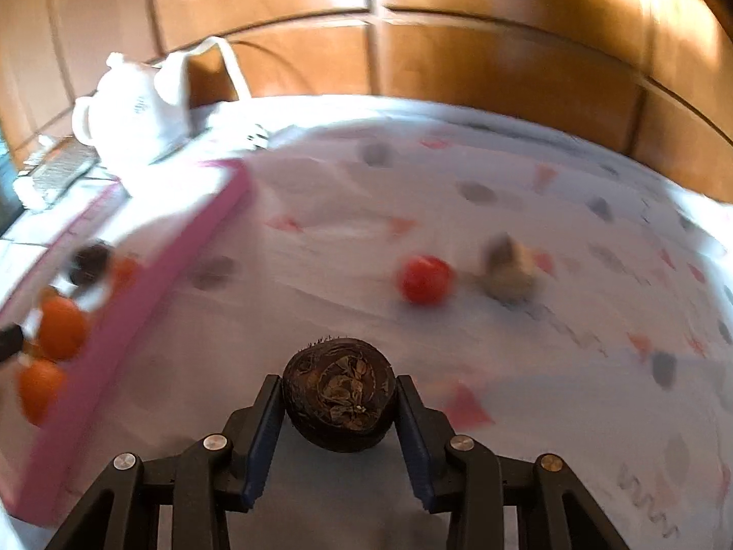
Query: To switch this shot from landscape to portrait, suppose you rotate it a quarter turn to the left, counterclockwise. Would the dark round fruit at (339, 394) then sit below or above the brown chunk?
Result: below
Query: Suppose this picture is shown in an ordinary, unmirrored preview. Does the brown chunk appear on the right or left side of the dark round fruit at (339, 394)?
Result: right
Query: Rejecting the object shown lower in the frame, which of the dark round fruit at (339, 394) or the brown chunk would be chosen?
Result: the brown chunk
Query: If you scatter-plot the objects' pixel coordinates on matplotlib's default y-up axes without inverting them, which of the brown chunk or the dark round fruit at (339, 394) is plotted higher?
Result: the dark round fruit
